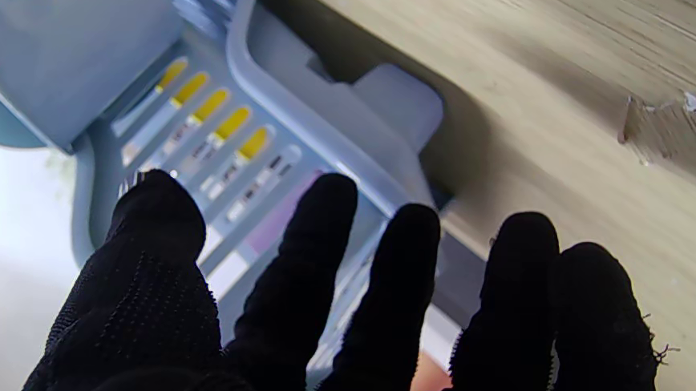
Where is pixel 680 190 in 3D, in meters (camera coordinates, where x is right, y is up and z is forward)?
(0.117, 0.002, 0.159)

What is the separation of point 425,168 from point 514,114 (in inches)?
7.89

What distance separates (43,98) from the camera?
214 mm

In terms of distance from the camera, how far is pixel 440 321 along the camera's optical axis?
1.971 feet

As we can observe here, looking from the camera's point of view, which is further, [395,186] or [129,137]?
[129,137]

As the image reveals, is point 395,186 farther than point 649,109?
Yes

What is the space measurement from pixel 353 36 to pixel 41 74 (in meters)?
0.168

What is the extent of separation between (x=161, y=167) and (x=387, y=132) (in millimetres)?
126

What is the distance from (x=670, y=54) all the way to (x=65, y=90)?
0.254 m

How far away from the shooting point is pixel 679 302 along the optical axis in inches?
9.57

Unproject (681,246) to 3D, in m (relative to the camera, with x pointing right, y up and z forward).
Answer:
(0.141, -0.022, 0.191)

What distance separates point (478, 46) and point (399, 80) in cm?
7.2

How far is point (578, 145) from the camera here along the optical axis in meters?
0.183

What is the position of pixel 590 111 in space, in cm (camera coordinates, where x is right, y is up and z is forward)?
(8.5, 2.9, 15.9)

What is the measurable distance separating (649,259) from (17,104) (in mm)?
321

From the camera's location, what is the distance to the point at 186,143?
0.241m

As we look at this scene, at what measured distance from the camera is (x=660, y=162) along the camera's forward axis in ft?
0.507

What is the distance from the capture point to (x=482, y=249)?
21.15 inches

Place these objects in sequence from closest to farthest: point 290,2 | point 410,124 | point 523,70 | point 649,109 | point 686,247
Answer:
point 649,109, point 523,70, point 686,247, point 410,124, point 290,2

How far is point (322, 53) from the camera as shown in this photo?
334mm

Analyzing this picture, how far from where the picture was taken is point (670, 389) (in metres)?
0.428

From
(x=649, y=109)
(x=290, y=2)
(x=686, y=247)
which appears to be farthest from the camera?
(x=290, y=2)

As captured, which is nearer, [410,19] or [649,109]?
[649,109]
